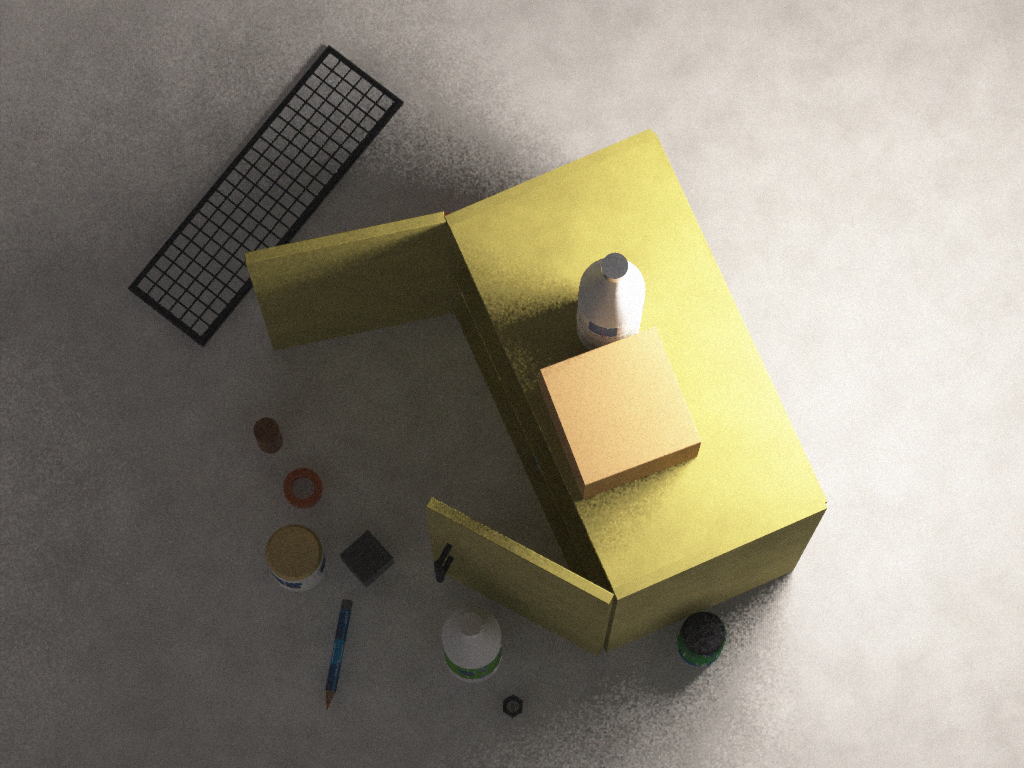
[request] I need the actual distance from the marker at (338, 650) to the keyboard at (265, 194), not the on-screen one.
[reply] Best guess: 0.63 m.
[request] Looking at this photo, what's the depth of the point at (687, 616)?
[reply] About 4.55 m from the camera.
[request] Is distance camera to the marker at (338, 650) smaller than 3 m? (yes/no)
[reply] no
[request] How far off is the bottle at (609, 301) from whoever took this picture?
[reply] Depth: 3.90 m.
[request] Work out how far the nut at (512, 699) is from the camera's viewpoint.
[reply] Estimated at 4.52 m.
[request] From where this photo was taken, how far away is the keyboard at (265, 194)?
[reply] Estimated at 4.66 m.
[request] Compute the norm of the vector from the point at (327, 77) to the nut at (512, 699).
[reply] Around 0.89 m, point to point.
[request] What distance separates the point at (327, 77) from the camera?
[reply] Depth: 4.69 m.
